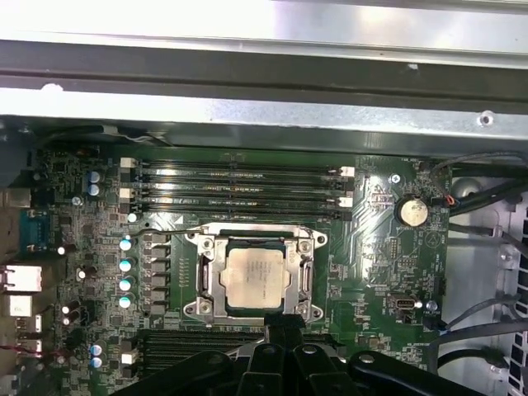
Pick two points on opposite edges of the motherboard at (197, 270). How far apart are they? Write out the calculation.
Real size ≈ 30.3 cm
Endpoints: (11, 269), (443, 273)
Size in pixels = √((443 - 11)² + (273 - 269)²) = 432 px
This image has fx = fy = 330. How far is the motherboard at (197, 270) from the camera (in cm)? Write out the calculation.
Depth = focal length · real size / size in pixels = 330 · 30.3 / 432 = 23.1 cm
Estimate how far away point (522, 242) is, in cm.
25.1
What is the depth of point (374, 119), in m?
0.089
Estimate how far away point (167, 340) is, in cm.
24.1
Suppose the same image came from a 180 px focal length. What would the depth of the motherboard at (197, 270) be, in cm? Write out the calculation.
Depth = focal length · real size / size in pixels = 180 · 30.3 / 432 = 12.6 cm
